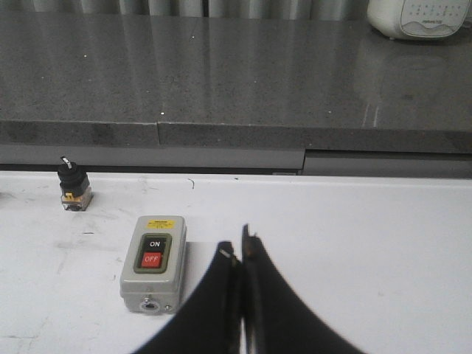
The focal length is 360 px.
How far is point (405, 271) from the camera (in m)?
0.438
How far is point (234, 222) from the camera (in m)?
0.497
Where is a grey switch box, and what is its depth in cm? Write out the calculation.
Location: (153, 268)
Endpoints: (147, 312), (159, 215)
Size in the image = sqrt((159 - 147)**2 + (312 - 215)**2) = 98 px
Physical size ~ 10.6 cm
Distance from the camera = focal length * physical size / size in the image = 360 * 10.6 / 98 = 38.9 cm
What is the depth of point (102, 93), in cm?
59.8
